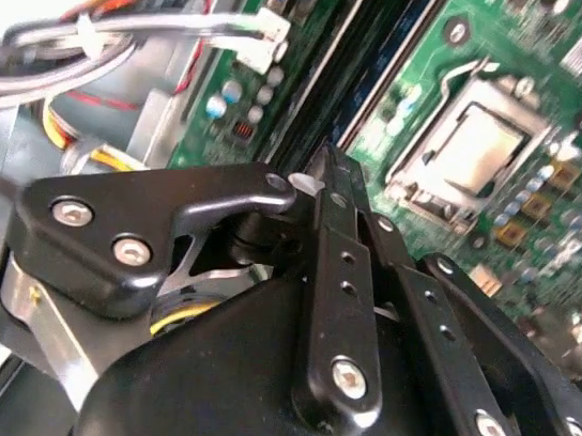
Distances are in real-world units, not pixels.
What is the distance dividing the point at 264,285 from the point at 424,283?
0.039m

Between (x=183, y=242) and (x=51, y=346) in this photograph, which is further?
(x=183, y=242)

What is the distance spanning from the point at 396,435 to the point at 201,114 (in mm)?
156

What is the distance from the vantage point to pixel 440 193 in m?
0.201

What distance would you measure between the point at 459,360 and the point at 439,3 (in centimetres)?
14.1

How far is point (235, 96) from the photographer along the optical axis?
17.7cm

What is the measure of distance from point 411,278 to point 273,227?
3.8 centimetres

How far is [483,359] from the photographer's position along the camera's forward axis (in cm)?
10.3

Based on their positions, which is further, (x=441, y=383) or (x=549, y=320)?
(x=549, y=320)

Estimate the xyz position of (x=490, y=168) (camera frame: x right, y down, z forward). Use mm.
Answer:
(93, -23, 192)

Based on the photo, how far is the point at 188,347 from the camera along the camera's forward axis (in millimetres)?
67

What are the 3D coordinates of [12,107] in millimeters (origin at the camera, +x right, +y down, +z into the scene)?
(-86, -34, 130)

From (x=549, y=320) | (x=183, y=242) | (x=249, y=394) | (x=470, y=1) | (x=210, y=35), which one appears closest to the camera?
(x=249, y=394)

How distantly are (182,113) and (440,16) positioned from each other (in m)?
0.120

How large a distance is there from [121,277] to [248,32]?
4.00 inches

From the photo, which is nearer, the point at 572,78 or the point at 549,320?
the point at 572,78

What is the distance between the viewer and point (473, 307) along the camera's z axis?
0.108 metres

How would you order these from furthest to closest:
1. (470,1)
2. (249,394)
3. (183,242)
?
(470,1), (183,242), (249,394)

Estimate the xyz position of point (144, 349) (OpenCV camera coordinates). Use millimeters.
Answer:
(-22, 20, 65)

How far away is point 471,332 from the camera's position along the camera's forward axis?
0.106 metres

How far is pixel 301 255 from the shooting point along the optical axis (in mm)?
107

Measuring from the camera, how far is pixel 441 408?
0.071m

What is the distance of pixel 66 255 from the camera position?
0.228 feet
